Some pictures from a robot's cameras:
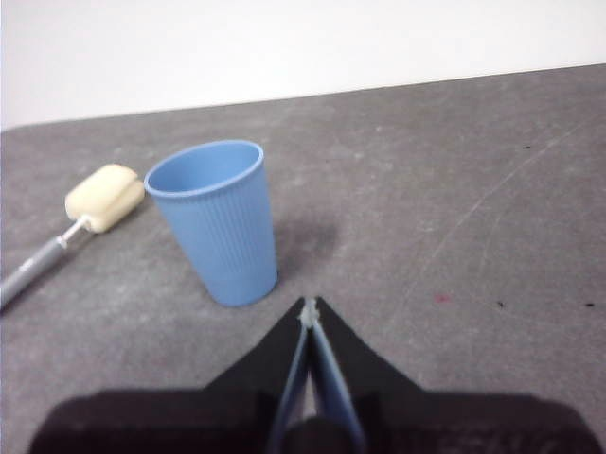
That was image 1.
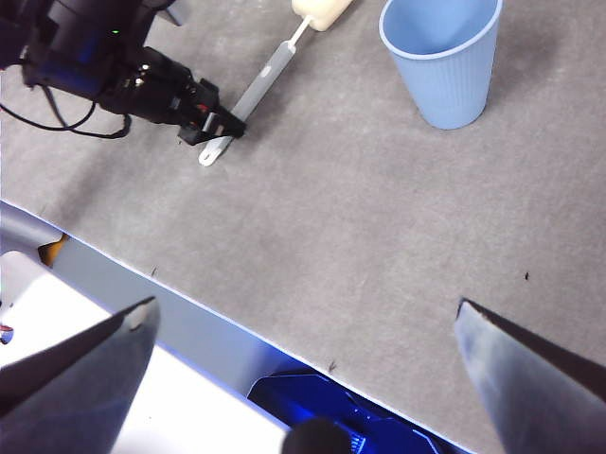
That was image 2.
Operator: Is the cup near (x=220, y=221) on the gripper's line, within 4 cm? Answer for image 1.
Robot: no
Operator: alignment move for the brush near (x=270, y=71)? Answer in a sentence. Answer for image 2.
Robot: Depth aside, aligning with the brush near (x=270, y=71) needs a move of 4.4 cm left and 6.0 cm up.
